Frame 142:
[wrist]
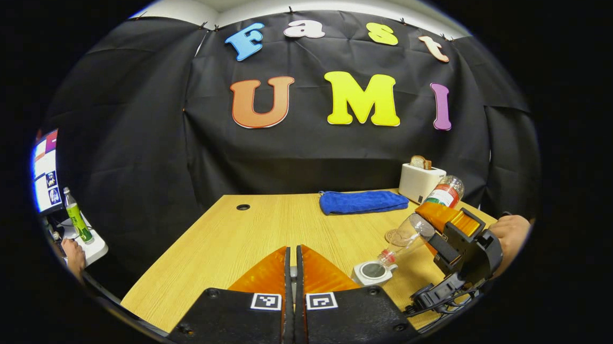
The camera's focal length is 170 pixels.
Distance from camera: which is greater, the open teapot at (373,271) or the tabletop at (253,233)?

The tabletop is deeper.

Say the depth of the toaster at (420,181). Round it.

Approximately 56 centimeters.

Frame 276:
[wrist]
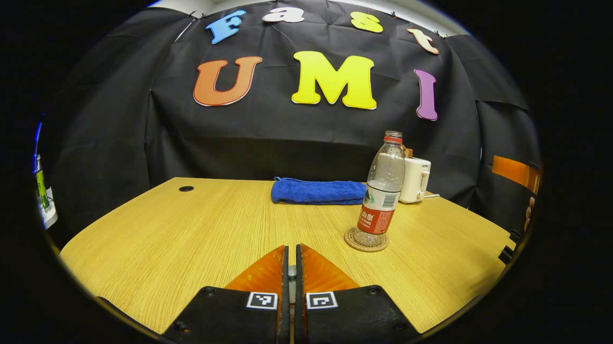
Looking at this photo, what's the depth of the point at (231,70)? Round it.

I'd estimate 56 centimeters.

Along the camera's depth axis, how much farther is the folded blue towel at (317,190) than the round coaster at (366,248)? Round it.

It's 24 centimeters deeper.

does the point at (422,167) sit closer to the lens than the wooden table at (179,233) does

no

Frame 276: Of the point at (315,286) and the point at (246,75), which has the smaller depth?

the point at (315,286)

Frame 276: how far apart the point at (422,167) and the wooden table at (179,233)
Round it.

Roughly 66 centimeters.

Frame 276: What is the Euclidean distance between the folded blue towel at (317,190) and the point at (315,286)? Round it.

42 centimeters or so.

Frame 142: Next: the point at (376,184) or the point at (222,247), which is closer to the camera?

The closer one is the point at (222,247).

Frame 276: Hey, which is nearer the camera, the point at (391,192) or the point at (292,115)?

It looks like the point at (391,192) is nearer.

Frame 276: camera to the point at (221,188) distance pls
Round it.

52 centimeters.

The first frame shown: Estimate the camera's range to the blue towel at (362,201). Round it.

Looks like 60 centimeters.

